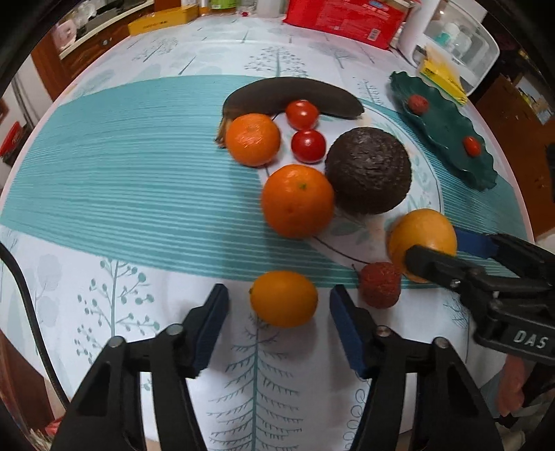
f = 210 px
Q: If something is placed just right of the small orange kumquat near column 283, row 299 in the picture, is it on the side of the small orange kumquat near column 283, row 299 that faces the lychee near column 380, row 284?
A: yes
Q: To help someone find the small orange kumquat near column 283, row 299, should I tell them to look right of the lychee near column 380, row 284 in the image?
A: no
